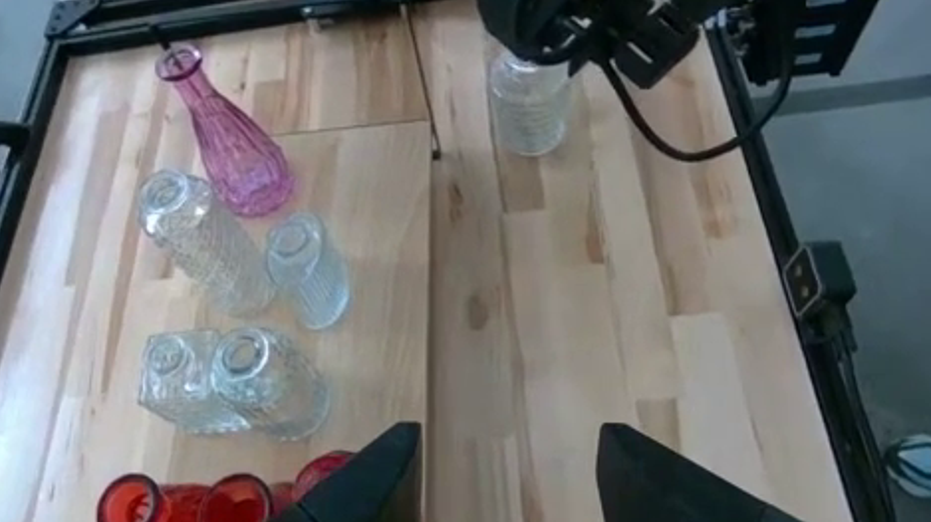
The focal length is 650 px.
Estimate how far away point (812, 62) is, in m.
0.81
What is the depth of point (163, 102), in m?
0.71
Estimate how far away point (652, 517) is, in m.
0.08
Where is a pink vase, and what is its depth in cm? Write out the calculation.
Position in the image: (247, 167)
Endpoints: (185, 46), (269, 213)
Apparent span = √((269 - 185)² + (213 - 46)²) = 187 px
Physical span ≈ 15.0 cm
Distance from the camera = focal length · physical span / apparent span = 650 · 15.0 / 187 = 52.1 cm
